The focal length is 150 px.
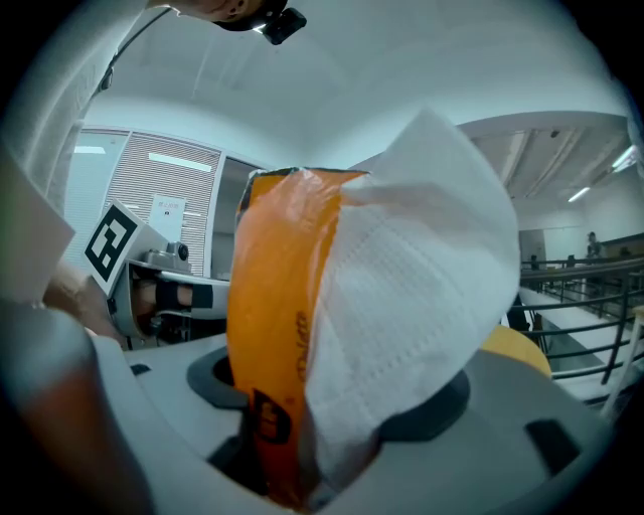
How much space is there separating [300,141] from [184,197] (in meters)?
1.85

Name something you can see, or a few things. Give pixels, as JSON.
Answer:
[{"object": "packet", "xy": [381, 302]}]

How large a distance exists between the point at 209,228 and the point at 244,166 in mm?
942

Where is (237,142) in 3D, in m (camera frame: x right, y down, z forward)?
(-1.022, -1.410, 1.448)

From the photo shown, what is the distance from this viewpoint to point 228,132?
136.0cm

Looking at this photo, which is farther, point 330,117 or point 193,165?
point 330,117

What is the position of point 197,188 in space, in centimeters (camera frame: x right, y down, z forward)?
(-122.4, -68.4, 117.5)

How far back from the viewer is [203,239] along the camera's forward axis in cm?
123.0

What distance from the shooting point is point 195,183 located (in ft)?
3.80

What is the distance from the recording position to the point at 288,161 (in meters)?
1.92

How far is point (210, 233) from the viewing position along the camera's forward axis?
1.27m

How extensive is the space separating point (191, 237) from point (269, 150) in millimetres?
1467

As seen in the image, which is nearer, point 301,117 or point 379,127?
point 379,127

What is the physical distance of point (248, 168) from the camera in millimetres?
1664

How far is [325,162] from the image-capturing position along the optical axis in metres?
1.72

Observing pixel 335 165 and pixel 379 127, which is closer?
pixel 379 127

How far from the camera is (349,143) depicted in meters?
1.47

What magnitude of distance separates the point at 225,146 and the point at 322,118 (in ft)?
4.90
